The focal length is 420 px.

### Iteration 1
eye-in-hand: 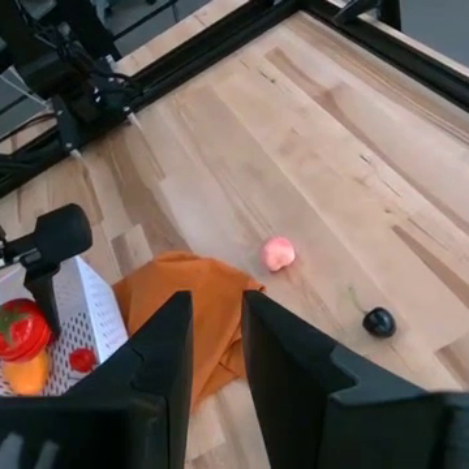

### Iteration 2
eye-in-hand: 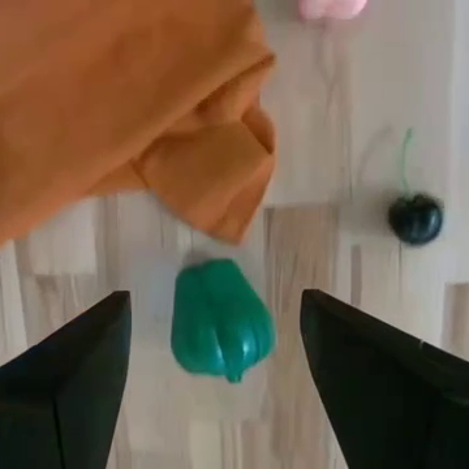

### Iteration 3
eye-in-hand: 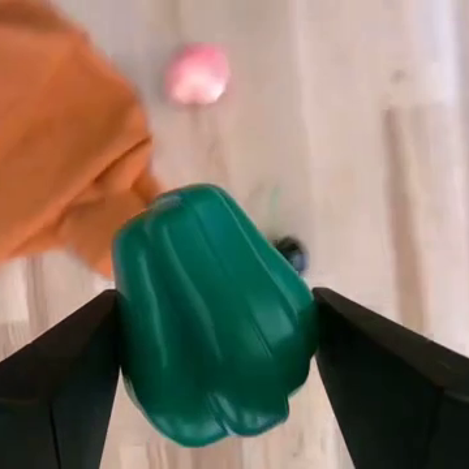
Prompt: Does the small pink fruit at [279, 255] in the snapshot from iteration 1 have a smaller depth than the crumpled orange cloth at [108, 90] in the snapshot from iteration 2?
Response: No

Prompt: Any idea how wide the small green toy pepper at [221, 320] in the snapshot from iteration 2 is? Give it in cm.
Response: 4.6

